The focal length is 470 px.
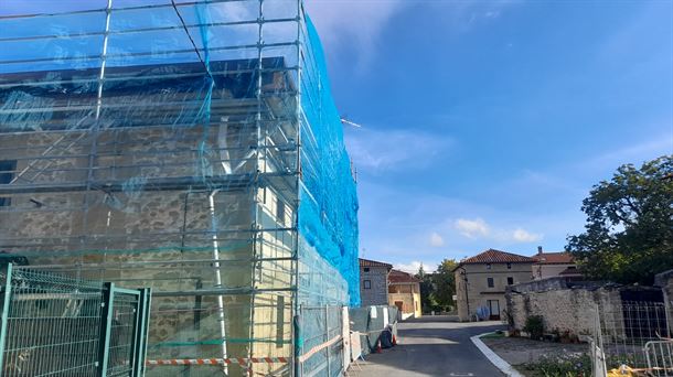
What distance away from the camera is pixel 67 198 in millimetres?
9953

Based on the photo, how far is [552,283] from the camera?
20984mm

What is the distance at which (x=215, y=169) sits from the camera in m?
9.35

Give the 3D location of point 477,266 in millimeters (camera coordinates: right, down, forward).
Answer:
(13592, 7515, 45000)

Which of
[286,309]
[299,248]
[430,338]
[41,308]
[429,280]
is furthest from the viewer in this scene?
[429,280]

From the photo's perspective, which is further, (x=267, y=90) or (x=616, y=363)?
(x=616, y=363)

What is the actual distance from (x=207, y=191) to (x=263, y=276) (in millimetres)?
1987

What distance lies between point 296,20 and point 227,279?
5261mm

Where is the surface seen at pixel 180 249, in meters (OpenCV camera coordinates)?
(-2.90, 1.14, 8.66)

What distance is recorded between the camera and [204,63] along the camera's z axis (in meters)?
9.08

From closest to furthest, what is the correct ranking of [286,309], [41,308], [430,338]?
[41,308] < [286,309] < [430,338]

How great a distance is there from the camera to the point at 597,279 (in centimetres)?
2639

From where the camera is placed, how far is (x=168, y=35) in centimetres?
970

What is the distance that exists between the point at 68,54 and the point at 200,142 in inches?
139

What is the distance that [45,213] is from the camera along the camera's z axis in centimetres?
999

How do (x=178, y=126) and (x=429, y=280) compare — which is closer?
(x=178, y=126)

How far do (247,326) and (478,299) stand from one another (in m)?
39.4

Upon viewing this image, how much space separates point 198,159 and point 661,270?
23.5 m

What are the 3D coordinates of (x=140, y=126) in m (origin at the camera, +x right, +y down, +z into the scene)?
(-4.01, -1.28, 9.55)

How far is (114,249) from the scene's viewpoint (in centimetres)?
876

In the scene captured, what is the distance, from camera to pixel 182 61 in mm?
9688

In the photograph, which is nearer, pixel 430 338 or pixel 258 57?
pixel 258 57

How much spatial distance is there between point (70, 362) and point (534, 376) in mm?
9960
